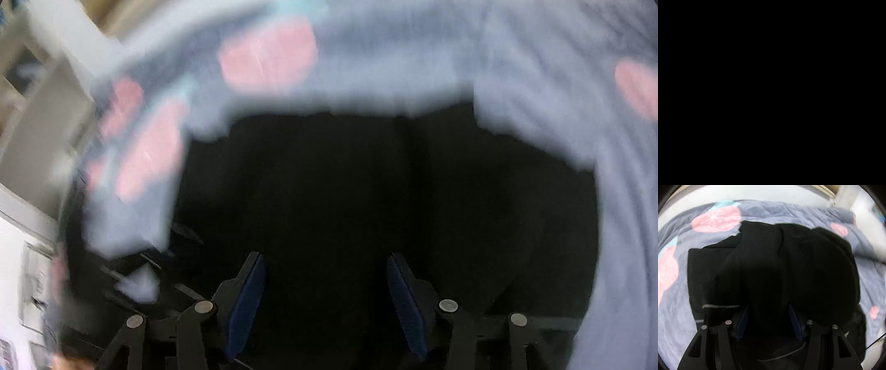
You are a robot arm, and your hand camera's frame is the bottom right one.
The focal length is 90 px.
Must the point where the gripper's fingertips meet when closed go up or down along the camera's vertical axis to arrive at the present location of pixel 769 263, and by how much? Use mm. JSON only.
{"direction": "up", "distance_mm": 60}

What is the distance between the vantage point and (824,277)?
115 mm

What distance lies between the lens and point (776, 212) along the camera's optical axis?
0.30 metres

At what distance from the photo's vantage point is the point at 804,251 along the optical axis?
13.0cm

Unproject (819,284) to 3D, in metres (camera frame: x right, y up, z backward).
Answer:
(0.072, -0.003, -0.116)

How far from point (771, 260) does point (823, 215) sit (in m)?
0.60

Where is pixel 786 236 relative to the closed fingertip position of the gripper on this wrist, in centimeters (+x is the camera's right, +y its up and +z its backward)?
(2.7, 11.3, -0.3)

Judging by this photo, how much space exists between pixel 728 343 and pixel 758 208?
0.42 m

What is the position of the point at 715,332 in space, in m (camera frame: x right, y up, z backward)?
(-0.051, -0.047, -0.062)

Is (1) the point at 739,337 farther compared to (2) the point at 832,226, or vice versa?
(2) the point at 832,226

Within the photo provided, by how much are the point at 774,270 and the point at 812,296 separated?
0.217 ft

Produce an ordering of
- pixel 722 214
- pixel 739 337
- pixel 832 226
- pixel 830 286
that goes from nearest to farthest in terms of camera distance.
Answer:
pixel 739 337 → pixel 830 286 → pixel 722 214 → pixel 832 226

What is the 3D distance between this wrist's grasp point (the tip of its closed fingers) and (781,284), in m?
0.04

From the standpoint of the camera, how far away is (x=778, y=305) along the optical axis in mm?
113

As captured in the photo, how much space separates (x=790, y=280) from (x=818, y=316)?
0.07 metres

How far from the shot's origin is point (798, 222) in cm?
32.5

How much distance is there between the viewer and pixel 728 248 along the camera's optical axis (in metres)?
0.17

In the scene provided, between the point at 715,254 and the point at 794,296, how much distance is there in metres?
0.17

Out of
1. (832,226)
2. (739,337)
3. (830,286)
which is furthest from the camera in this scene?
(832,226)

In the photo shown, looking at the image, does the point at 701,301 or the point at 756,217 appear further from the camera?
the point at 756,217

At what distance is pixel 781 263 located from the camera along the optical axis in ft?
0.40

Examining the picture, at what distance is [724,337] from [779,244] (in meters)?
0.14

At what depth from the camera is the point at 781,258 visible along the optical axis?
125mm

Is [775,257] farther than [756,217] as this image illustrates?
No

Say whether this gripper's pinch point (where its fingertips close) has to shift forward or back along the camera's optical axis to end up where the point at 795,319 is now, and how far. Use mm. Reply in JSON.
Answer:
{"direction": "back", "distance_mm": 45}

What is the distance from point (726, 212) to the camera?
0.783 feet

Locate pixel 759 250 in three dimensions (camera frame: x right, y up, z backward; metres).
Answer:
(-0.017, 0.047, -0.124)
